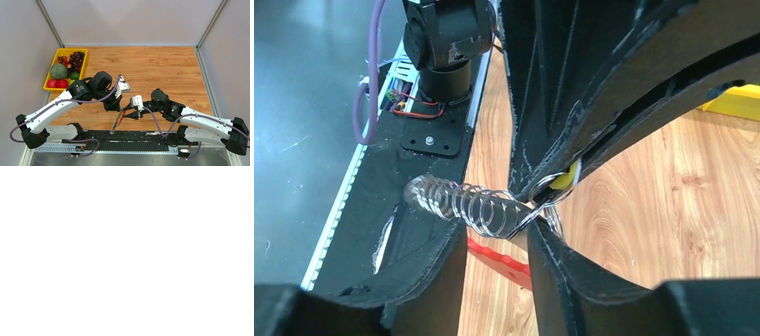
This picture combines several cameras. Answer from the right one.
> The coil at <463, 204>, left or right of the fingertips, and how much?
Approximately 0.012 meters left.
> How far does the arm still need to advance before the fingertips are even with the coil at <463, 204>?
About 0.015 meters along the axis.
